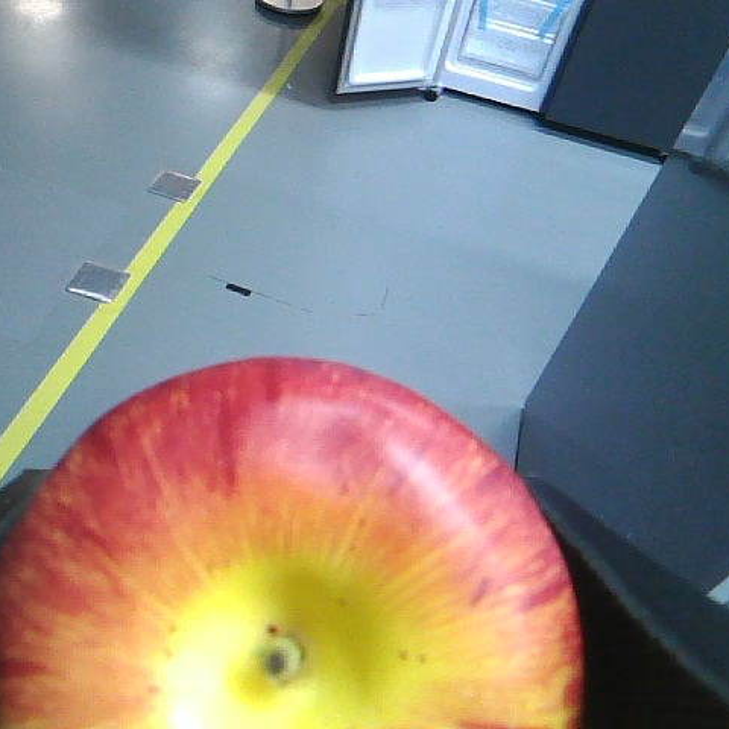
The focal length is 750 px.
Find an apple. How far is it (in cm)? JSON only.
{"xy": [281, 532], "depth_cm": 8.7}
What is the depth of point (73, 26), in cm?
270.0
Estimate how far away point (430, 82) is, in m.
2.568
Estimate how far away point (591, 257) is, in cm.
208.5
